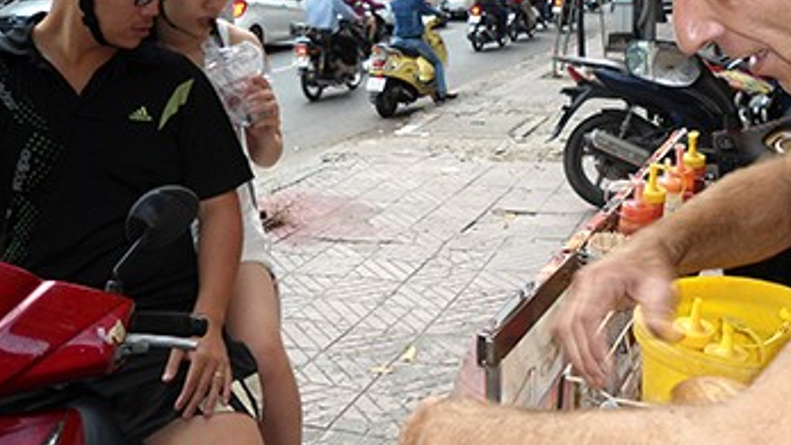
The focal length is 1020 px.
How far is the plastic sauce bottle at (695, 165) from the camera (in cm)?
333.2
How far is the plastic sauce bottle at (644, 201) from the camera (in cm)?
270.3
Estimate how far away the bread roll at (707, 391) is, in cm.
144.4
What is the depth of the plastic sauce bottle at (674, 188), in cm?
304.3
